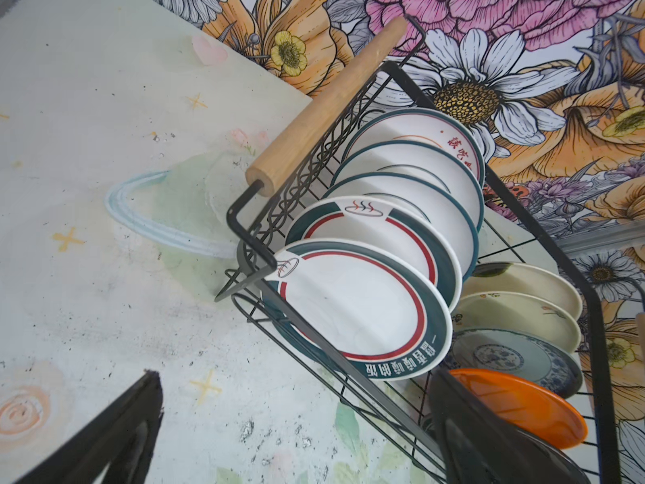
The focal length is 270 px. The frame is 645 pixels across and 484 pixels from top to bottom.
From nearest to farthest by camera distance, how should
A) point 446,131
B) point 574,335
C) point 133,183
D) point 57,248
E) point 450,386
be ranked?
point 450,386 → point 57,248 → point 133,183 → point 446,131 → point 574,335

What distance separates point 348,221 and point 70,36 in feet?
1.243

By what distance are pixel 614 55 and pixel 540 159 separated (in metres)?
0.186

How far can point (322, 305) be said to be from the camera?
0.944ft

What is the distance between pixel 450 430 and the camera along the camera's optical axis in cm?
9.2

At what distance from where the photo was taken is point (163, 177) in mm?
296

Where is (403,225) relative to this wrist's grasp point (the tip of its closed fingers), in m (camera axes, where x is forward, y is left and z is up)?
(0.155, -0.080, 0.062)

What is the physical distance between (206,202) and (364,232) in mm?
190

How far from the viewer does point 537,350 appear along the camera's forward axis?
0.350 m

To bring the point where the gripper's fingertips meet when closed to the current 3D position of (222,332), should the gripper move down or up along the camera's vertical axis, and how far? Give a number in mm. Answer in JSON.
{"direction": "down", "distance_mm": 43}

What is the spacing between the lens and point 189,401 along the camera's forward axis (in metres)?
0.252

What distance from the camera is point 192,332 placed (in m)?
0.269

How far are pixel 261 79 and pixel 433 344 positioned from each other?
0.414 metres

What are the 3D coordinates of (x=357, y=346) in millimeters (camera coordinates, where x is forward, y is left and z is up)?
(306, -36, -106)

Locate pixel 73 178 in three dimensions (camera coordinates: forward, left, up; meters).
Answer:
(0.249, 0.251, 0.060)

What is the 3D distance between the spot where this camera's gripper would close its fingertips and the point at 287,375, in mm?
237

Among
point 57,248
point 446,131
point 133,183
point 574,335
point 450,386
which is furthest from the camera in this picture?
point 574,335

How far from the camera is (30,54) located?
0.256m

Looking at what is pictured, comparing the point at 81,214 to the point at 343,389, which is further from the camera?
the point at 343,389

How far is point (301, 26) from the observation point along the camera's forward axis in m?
0.373

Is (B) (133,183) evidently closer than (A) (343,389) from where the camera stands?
Yes

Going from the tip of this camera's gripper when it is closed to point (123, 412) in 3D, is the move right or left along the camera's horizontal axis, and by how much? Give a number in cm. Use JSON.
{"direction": "left", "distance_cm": 4.4}

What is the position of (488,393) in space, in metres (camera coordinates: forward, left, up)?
(0.344, -0.192, -0.165)

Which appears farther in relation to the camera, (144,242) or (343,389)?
(343,389)

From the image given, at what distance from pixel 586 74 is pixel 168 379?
63.3cm

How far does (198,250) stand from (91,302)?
105 millimetres

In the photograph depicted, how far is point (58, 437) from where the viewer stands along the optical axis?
0.654 feet
